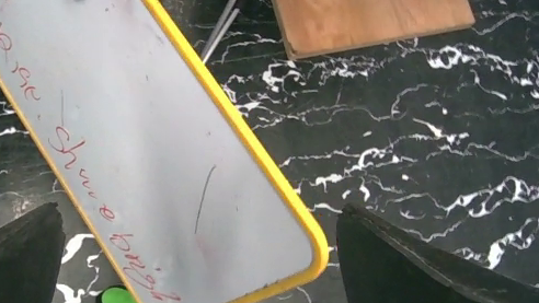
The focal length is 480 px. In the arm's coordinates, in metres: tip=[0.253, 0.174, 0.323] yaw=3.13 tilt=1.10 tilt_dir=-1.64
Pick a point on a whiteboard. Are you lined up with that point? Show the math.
Whiteboard: pixel (199, 220)
Going straight down, the gripper lands at: (157, 236)
Error right in the picture: about 0.024 m
Error up in the picture: about 0.007 m
Picture right, in the arm's axes = (cos(yaw), sin(yaw)) = (cos(3.13), sin(3.13)) = (-1.000, 0.012)
Picture up, in the arm's axes = (-sin(yaw), cos(yaw)) = (-0.012, -1.000)
Move = error right * picture right + error up * picture up = 0.024 * (-1.000, 0.012) + 0.007 * (-0.012, -1.000) = (-0.024, -0.007) m
Target = tip + move = (0.253, 0.174) + (-0.024, -0.007) = (0.229, 0.167) m
Distance to move = sqrt((-0.024)^2 + (-0.007)^2) = 0.025 m
Lined up (within 0.02 m)? 0.025 >= 0.02, so no
